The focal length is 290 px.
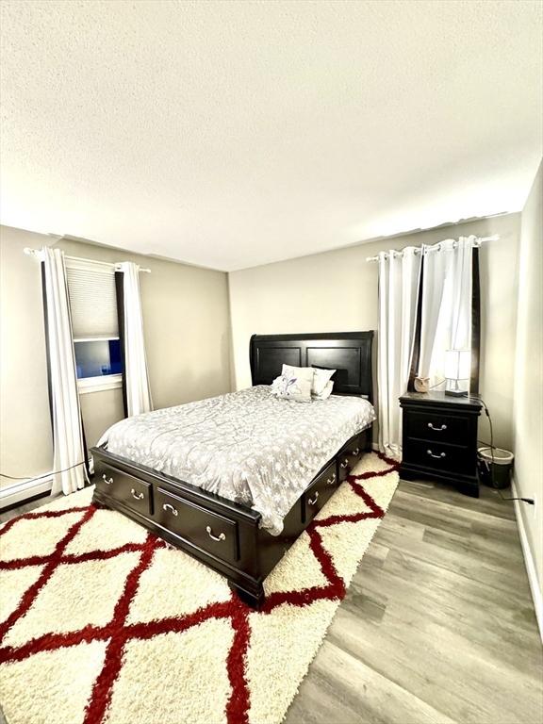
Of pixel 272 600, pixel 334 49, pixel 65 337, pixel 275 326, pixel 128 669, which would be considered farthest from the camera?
pixel 275 326

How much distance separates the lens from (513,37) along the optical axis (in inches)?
39.9

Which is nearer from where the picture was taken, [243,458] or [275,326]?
[243,458]

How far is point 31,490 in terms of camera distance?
8.91ft

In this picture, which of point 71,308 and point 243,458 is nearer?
point 243,458

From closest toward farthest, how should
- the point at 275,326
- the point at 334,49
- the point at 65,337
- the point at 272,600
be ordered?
the point at 334,49
the point at 272,600
the point at 65,337
the point at 275,326

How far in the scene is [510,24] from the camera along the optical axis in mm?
966

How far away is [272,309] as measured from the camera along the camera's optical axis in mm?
4227

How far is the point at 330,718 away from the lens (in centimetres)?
107

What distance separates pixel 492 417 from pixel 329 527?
1990 mm

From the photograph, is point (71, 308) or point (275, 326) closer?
point (71, 308)

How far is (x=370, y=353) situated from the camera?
338 cm

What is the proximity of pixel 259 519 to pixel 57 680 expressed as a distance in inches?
40.7

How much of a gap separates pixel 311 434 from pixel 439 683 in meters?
1.32

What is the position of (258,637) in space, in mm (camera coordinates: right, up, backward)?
(-60, -1307, -1360)

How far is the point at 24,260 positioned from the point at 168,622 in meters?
3.14

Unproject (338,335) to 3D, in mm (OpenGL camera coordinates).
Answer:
(850, 339, -3621)

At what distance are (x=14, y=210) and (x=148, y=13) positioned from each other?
2.11 meters

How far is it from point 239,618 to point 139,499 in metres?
1.07

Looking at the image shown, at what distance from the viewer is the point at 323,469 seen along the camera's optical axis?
7.32ft

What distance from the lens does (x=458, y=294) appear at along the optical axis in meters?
2.80

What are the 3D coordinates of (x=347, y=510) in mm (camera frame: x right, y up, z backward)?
(614, -1202, -2324)

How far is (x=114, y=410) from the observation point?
3.38 meters
